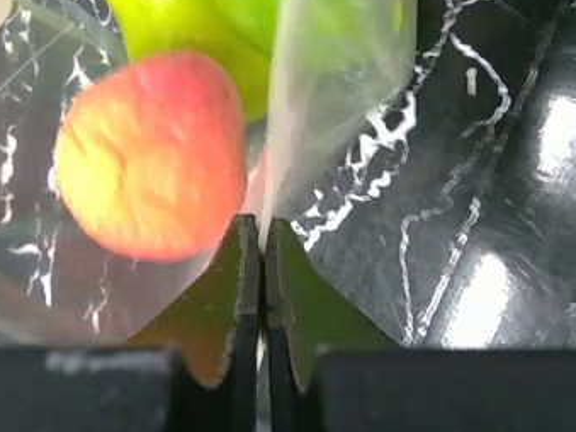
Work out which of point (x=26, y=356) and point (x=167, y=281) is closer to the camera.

point (x=26, y=356)

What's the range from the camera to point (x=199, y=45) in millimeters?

~224 mm

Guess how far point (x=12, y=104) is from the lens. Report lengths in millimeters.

~364 mm

